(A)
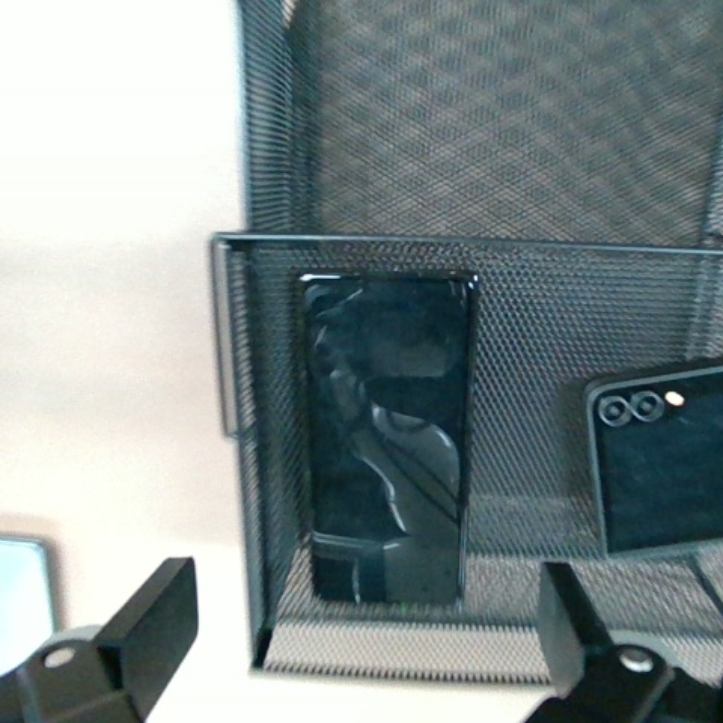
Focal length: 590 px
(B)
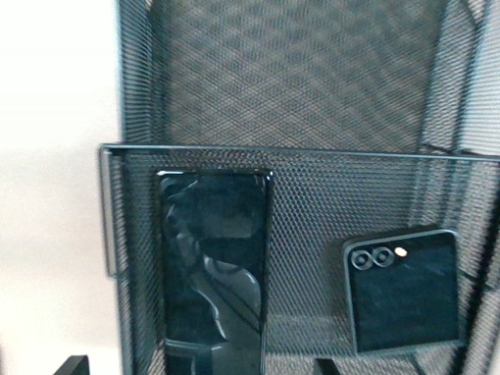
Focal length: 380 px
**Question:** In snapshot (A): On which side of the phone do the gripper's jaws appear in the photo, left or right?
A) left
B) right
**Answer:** A) left

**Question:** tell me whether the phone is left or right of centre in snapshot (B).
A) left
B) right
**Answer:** B) right

